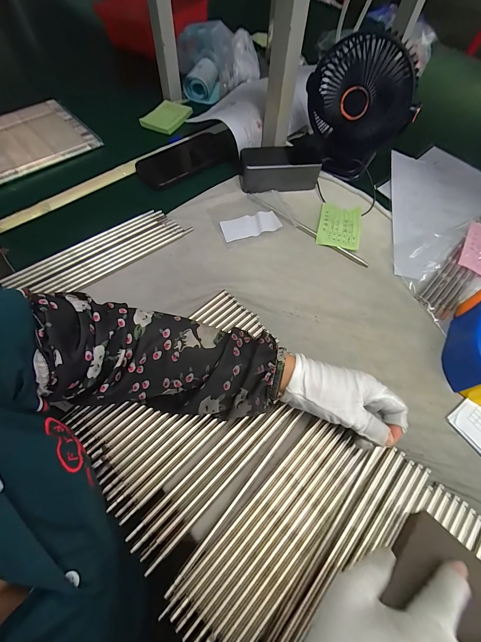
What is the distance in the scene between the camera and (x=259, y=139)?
1.610 feet

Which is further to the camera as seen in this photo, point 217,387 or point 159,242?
point 159,242

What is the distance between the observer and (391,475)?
28.9 centimetres

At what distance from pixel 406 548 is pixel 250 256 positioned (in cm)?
35.9

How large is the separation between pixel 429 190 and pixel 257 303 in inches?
16.10

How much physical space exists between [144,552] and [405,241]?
51.0 centimetres

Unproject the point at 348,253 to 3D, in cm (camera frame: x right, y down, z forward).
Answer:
(16.4, -10.2, 43.3)

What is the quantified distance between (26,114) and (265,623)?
2.857 ft

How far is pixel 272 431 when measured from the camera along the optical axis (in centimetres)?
30.3

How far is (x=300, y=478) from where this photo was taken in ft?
0.924

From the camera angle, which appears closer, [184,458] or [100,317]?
[100,317]

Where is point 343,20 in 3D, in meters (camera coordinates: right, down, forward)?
(0.232, -0.679, 0.644)

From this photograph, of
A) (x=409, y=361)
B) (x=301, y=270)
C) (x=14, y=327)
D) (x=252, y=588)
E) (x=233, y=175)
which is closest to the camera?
(x=14, y=327)

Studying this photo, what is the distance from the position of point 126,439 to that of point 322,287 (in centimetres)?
30.7

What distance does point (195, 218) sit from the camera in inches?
17.90

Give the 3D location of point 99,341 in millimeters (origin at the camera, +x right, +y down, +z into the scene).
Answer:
(-120, 17, 242)

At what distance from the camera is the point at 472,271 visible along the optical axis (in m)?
0.422

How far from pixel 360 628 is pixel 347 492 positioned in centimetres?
10.7

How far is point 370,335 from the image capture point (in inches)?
14.58

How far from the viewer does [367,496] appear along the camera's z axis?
277 mm

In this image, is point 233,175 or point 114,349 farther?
point 233,175

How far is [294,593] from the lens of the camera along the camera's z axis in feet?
0.785

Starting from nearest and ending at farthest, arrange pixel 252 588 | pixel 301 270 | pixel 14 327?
pixel 14 327 → pixel 252 588 → pixel 301 270
